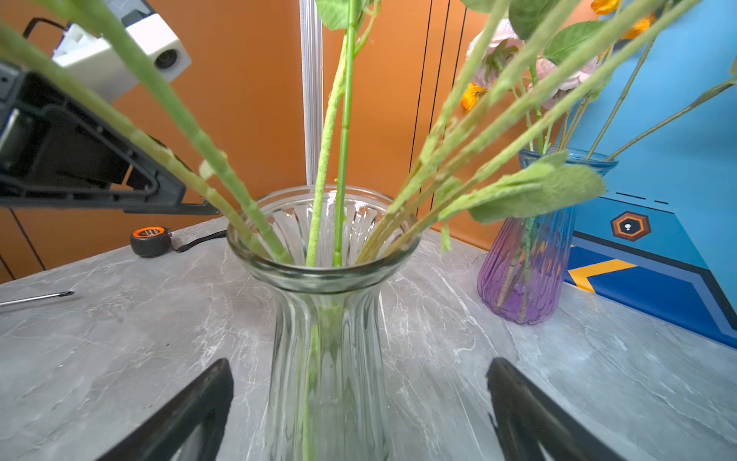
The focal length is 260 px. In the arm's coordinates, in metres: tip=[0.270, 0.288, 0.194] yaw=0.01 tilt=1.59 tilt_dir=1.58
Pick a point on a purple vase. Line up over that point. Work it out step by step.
Purple vase: pixel (520, 276)
Spot straight below the gripper: below the picture
Offset right in the picture ≈ 0.230 m
Offset up in the picture ≈ 0.224 m
Picture right, in the arm's axes = (cos(yaw), sin(yaw)) = (cos(0.01), sin(0.01)) = (1.000, 0.010)
Picture up, in the arm's axes = (-sin(yaw), cos(yaw)) = (-0.010, 1.000)
Move = offset right × picture right + offset up × picture up = 0.230 × (1.000, 0.010) + 0.224 × (-0.010, 1.000) = (0.228, 0.226) m
Goal = tip + move = (0.270, 0.288) + (0.228, 0.226) = (0.498, 0.514) m
Distance to move = √(0.228² + 0.226²) = 0.321 m
Lined up before moving (within 0.02 m)? 0.321 ≥ 0.02, so no
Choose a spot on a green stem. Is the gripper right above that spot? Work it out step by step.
Green stem: pixel (354, 15)
Spot straight below the gripper: below the picture
Offset right in the picture ≈ -0.006 m
Offset up in the picture ≈ 0.125 m
Picture right, in the arm's axes = (cos(yaw), sin(yaw)) = (cos(0.01), sin(0.01)) = (1.000, 0.010)
Picture up, in the arm's axes = (-sin(yaw), cos(yaw)) = (-0.010, 1.000)
Move = offset right × picture right + offset up × picture up = -0.006 × (1.000, 0.010) + 0.125 × (-0.010, 1.000) = (-0.007, 0.125) m
Goal = tip + move = (0.270, 0.288) + (-0.007, 0.125) = (0.263, 0.413) m
Distance to move = √((-0.007)² + 0.125²) = 0.125 m
Lined up (within 0.02 m)? 0.125 ≥ 0.02, so no
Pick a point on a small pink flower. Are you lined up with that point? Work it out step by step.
Small pink flower: pixel (487, 74)
Spot straight below the gripper: below the picture
Offset right in the picture ≈ 0.191 m
Offset up in the picture ≈ 0.366 m
Picture right, in the arm's axes = (cos(yaw), sin(yaw)) = (cos(0.01), sin(0.01)) = (1.000, 0.010)
Picture up, in the arm's axes = (-sin(yaw), cos(yaw)) = (-0.010, 1.000)
Move = offset right × picture right + offset up × picture up = 0.191 × (1.000, 0.010) + 0.366 × (-0.010, 1.000) = (0.187, 0.368) m
Goal = tip + move = (0.270, 0.288) + (0.187, 0.368) = (0.457, 0.656) m
Distance to move = √(0.187² + 0.368²) = 0.413 m
Lined up (within 0.02 m)? 0.413 ≥ 0.02, so no
